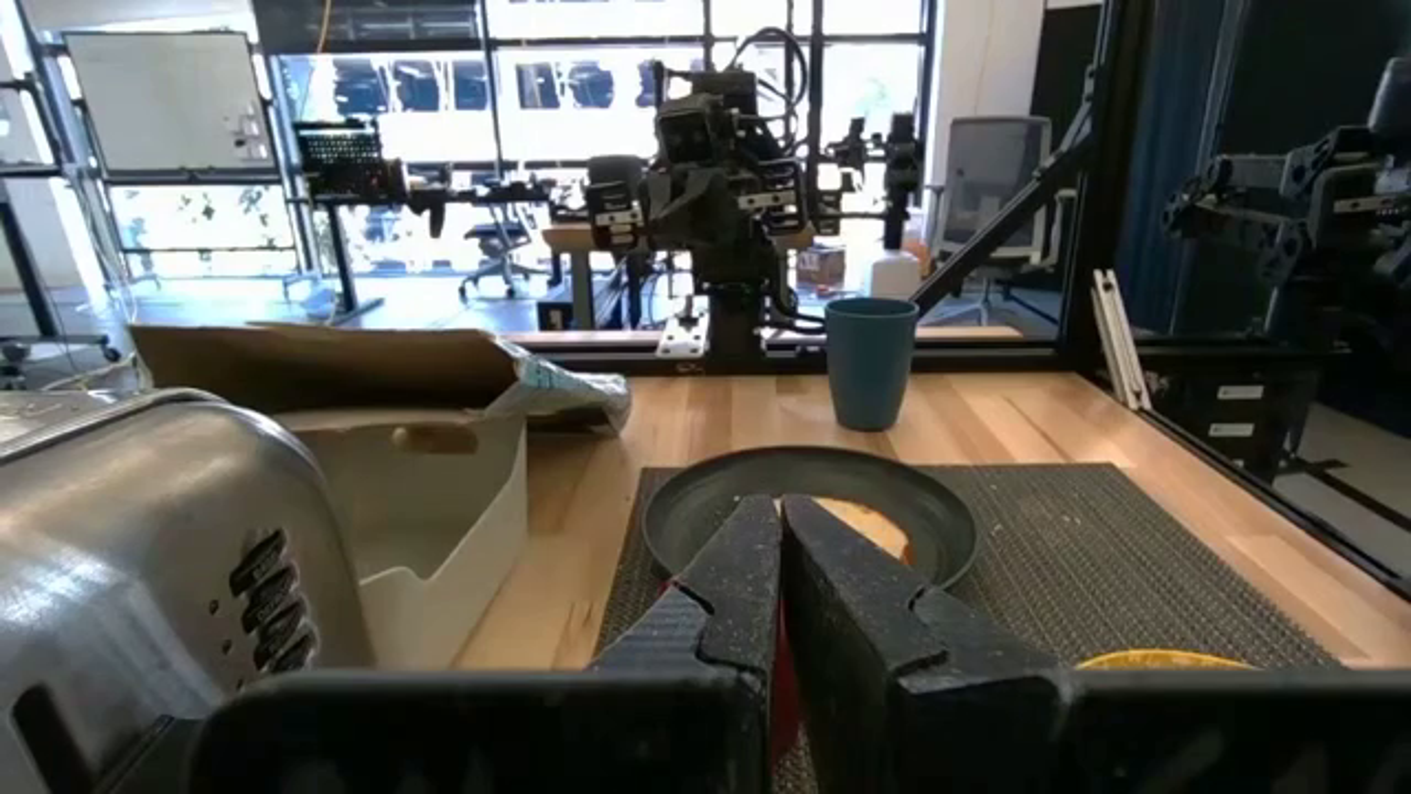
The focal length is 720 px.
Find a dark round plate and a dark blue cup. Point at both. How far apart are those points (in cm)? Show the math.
Dark round plate: at (825, 473), depth ≈ 50.4 cm
Dark blue cup: at (869, 320), depth ≈ 57.6 cm
Gap across the image ≈ 12.5 cm
Depth gap = 57.6 - 50.4 = 7.2 cm
Distance = √(gap across the image² + depth gap²) = √(12.5² + 7.2²) = 14.4 cm
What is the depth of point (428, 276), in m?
4.943
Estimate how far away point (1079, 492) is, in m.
0.509
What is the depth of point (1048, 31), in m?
4.161
